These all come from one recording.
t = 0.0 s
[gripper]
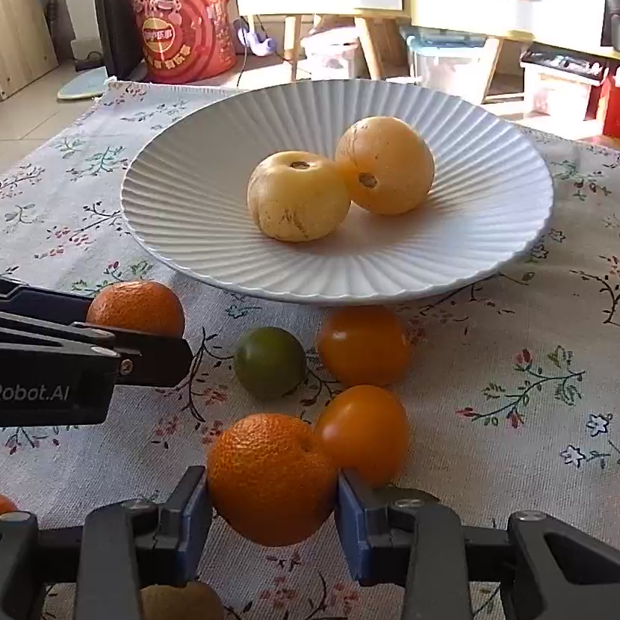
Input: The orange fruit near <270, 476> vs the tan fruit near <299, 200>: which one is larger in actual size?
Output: the tan fruit
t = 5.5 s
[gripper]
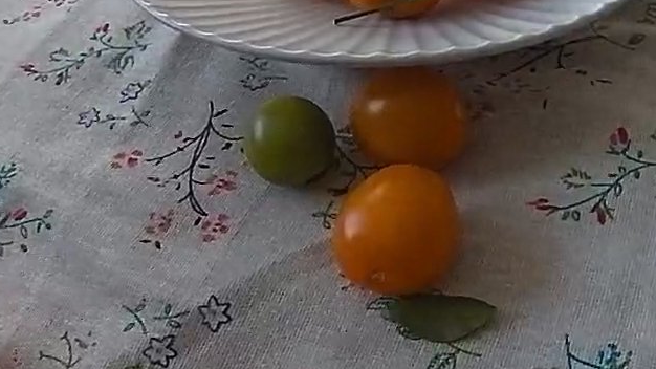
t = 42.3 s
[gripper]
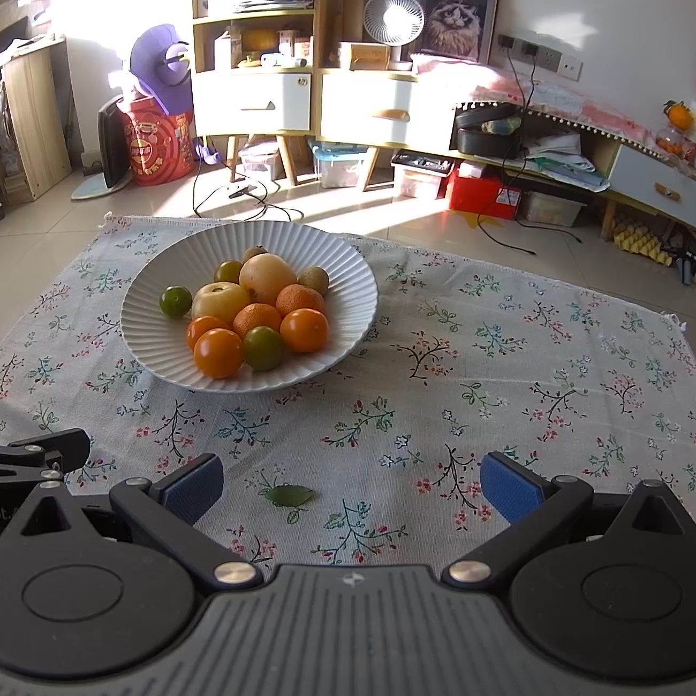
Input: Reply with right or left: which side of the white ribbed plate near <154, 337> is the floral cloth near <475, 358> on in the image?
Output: right
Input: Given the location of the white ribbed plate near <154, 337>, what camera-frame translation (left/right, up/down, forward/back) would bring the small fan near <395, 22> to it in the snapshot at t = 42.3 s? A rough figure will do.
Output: 277 millimetres left / 956 millimetres down / 544 millimetres back
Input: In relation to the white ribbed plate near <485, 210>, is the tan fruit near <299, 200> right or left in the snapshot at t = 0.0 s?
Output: left
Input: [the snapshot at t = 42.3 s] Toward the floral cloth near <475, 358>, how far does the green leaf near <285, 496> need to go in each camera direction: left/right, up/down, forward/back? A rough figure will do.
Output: 144 millimetres right / 86 millimetres up / 84 millimetres forward
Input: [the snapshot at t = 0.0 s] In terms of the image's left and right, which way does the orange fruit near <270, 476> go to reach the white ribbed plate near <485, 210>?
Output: right
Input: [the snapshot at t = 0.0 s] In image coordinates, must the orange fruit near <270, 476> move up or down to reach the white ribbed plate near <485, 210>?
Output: up
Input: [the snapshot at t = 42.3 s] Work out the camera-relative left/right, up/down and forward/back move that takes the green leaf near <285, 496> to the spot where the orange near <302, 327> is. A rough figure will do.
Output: 9 millimetres right / 107 millimetres up / 27 millimetres forward
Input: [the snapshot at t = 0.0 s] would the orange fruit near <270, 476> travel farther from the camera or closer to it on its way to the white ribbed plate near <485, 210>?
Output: farther
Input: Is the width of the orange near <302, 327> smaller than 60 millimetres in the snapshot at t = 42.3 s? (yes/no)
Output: yes
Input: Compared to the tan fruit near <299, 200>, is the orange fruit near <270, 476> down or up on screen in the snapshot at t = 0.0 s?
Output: down
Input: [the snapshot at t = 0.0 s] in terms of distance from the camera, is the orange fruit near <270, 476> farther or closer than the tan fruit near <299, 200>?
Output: closer
